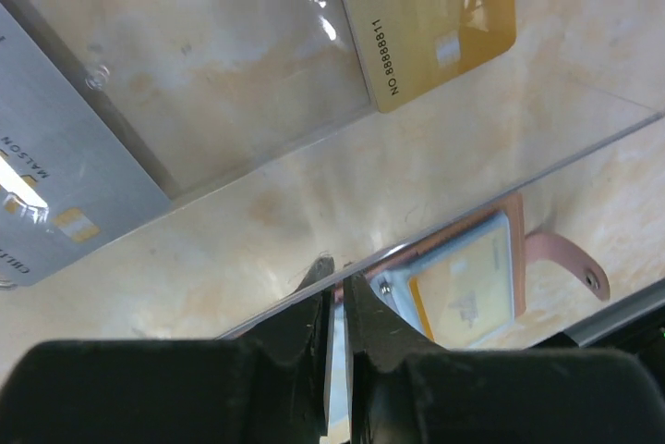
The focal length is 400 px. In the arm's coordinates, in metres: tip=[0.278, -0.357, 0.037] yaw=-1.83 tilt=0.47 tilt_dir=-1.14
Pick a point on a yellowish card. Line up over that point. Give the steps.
Yellowish card: at (423, 39)
Spot straight below the gripper: (317, 242)
Gap right in the picture ~ 0.035 m
Gap up in the picture ~ 0.078 m
Picture right, in the arm's axes = (cos(yaw), sin(yaw)) = (cos(-1.83), sin(-1.83)) = (-0.256, -0.967)
Picture up, in the arm's axes = (-sin(yaw), cos(yaw)) = (0.967, -0.256)
Move = gap right * picture right + gap up * picture up = 0.035 * (-0.256, -0.967) + 0.078 * (0.967, -0.256) = (0.066, -0.054) m
New position = tip + move = (0.278, -0.357) + (0.066, -0.054) = (0.344, -0.411) m
Length of the move = sqrt(0.066**2 + (-0.054)**2) = 0.085 m
Lined up already (within 0.02 m)? 0.085 >= 0.02, so no
